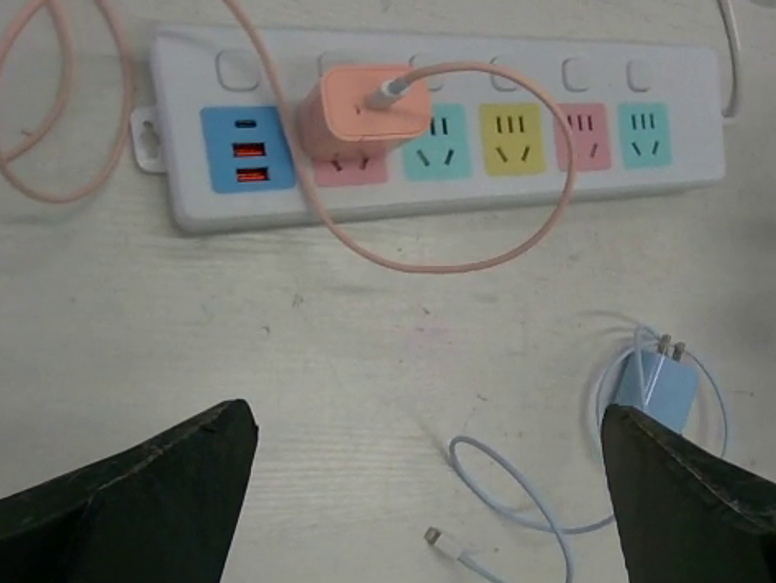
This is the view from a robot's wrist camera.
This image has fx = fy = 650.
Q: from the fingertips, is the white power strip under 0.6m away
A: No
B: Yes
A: B
